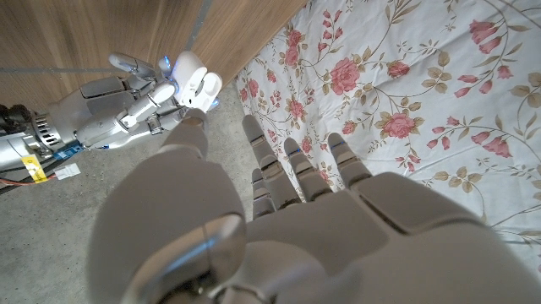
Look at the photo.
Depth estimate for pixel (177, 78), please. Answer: Along the camera's viewing axis, pixel (177, 78) is 21.6 centimeters out.
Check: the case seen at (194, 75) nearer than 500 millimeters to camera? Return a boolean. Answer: True
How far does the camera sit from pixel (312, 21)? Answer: Measured from the camera, pixel (312, 21) is 52.6 centimeters away.
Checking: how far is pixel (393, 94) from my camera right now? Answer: The depth of pixel (393, 94) is 43.9 centimeters.
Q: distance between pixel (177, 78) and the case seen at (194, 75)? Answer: The estimated distance from the case seen at (194, 75) to pixel (177, 78) is 2.2 centimeters.
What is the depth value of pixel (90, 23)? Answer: The range from the camera to pixel (90, 23) is 34.5 centimeters.
